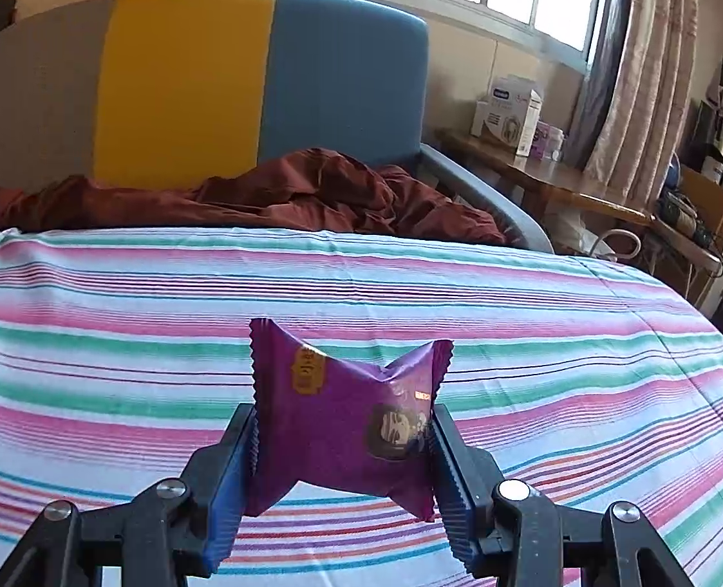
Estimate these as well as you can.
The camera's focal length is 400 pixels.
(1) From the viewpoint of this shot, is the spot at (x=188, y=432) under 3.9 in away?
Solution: No
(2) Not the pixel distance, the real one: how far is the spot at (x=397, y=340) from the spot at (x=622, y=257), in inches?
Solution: 38.5 in
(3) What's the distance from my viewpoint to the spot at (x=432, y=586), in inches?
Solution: 4.8 in
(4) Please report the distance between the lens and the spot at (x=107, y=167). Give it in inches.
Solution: 27.6 in
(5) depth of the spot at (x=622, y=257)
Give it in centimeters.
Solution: 92.3 cm
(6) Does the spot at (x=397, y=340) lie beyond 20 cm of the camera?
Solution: Yes
